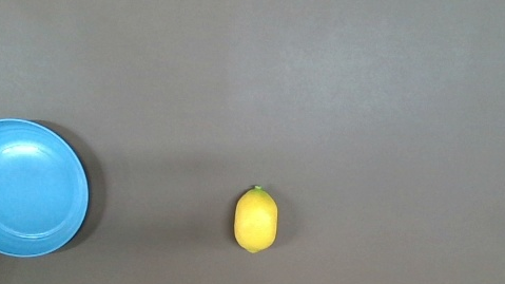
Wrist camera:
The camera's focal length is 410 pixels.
[request] Is the strip of image to the left of the blue plate at 17,188 wider than the strip to its right?
[A] no
[B] yes
[reply] A
[request] When grasped by the same hand, would the blue plate at 17,188 stick out further from the fingers than the lemon?
[A] no
[B] yes
[reply] B
[request] Suppose the right arm holds the lemon and the left arm holds the blue plate at 17,188, each across its width. Which arm has its fingers closer together, right arm or left arm?
[A] right arm
[B] left arm
[reply] A
[request] If the wrist turned the camera toward the blue plate at 17,188, would it be turning left or right?
[A] left
[B] right
[reply] A
